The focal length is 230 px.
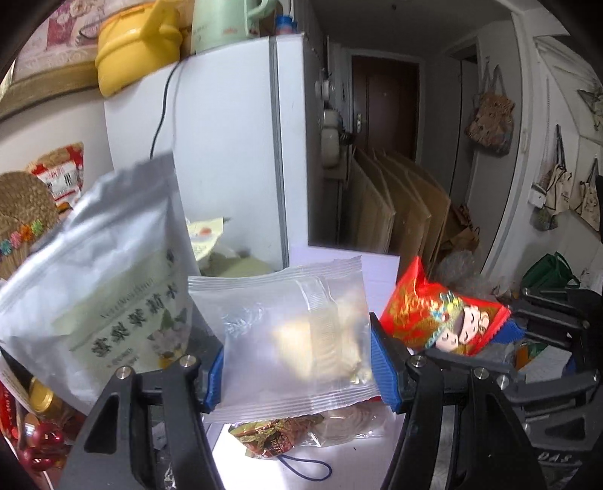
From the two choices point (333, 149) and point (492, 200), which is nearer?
point (333, 149)

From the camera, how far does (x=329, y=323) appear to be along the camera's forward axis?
9.6 centimetres

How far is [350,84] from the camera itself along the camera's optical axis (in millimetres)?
2265

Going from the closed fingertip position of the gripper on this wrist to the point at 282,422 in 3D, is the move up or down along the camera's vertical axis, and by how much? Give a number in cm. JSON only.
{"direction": "down", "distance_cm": 12.2}

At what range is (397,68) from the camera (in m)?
2.079

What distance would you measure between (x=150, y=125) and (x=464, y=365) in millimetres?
572

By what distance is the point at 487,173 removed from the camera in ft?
3.836

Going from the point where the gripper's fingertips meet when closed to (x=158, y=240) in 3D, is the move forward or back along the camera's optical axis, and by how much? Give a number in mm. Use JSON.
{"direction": "forward", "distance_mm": 28}

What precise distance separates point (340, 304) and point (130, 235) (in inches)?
5.96

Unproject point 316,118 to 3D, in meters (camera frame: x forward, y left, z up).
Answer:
(0.449, -0.034, 0.301)

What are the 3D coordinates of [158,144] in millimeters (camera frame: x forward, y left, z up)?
(383, 300, 233)

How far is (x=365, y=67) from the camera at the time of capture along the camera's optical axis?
7.184 feet

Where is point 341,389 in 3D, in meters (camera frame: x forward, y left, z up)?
(0.088, -0.018, -0.059)

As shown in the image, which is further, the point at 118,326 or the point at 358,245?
the point at 358,245

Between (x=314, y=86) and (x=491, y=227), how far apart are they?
1.448m

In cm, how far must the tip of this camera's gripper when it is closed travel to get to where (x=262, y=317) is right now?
4.7

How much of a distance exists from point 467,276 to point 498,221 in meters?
0.431

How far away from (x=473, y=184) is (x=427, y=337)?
1949mm

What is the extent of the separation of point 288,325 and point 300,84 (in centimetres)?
36.4

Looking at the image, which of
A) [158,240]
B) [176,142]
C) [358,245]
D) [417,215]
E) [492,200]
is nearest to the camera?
[158,240]

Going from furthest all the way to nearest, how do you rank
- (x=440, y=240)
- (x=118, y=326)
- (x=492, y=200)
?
(x=492, y=200), (x=440, y=240), (x=118, y=326)

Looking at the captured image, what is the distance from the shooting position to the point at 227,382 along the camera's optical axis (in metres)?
0.074

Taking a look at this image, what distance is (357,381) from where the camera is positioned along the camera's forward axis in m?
0.092

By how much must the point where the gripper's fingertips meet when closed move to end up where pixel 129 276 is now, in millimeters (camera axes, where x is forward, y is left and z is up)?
(6, 126, 19)

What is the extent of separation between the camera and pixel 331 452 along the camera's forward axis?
19.4 centimetres

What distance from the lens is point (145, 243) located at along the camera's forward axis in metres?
0.148

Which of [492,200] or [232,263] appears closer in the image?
[232,263]
